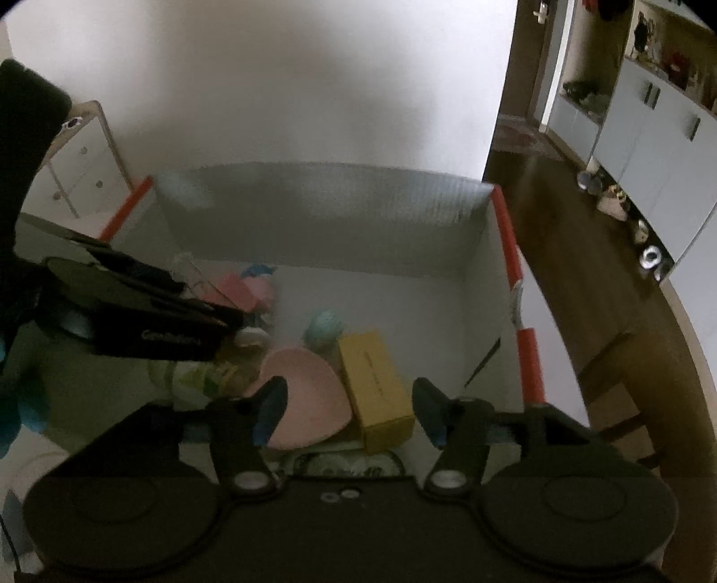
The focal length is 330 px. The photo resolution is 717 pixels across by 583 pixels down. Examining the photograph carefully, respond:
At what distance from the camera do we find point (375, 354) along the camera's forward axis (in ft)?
0.698

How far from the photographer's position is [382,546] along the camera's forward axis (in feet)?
0.132

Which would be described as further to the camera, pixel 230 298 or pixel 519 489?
pixel 230 298

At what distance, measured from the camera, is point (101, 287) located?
94 millimetres

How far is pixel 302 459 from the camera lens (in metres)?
0.195

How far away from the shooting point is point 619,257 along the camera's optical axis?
53.70 inches

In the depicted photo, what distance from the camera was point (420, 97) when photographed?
0.836m

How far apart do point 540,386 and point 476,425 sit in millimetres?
68

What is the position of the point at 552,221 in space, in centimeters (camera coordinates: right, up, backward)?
(107.0, 45.3, -150.8)

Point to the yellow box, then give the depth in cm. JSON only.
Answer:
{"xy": [377, 386], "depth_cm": 19.5}

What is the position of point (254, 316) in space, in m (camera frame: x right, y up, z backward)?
(-0.073, -0.008, -0.244)

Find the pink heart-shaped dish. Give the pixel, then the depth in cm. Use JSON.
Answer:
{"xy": [305, 399], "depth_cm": 21.6}

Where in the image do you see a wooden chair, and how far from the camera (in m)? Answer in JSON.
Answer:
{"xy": [628, 359], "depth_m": 0.255}

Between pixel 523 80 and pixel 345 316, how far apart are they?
2801mm

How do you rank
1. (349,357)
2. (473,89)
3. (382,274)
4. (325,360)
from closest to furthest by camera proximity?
(349,357) < (325,360) < (382,274) < (473,89)

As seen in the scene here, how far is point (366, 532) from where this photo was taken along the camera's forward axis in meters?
0.043

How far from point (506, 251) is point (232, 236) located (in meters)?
0.224

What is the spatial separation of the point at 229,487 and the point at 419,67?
1020 millimetres

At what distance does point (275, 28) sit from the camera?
642 millimetres

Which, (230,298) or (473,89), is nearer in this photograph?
(230,298)
